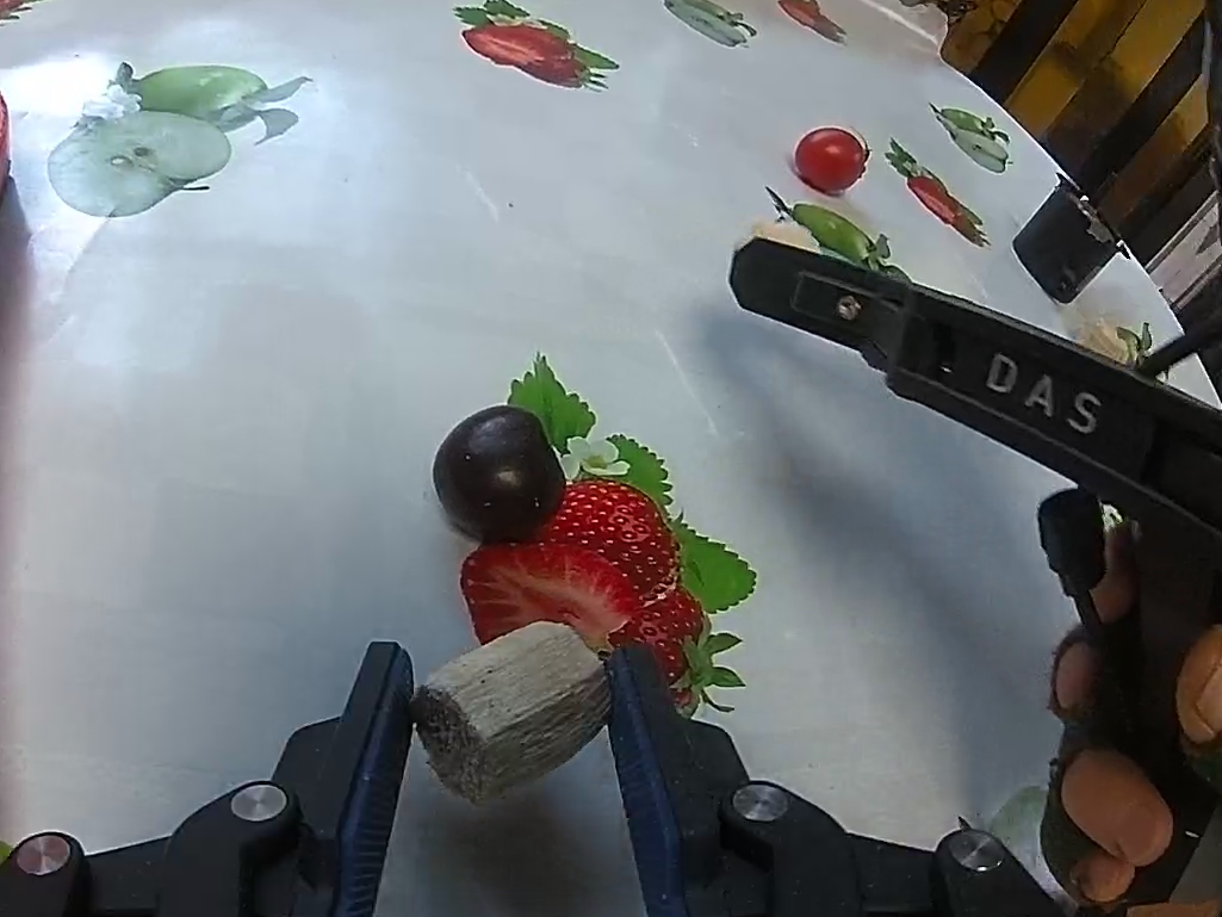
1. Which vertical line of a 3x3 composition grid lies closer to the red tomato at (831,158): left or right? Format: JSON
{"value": "right"}
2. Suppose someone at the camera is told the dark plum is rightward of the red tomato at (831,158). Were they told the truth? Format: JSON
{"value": "no"}
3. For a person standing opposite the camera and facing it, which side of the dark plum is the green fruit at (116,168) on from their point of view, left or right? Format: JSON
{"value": "right"}
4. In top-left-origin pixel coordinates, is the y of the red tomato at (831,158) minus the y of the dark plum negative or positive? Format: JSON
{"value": "negative"}
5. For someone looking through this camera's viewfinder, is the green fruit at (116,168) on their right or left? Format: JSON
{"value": "left"}
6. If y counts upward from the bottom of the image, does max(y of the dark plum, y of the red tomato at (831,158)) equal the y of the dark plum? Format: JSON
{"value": "no"}
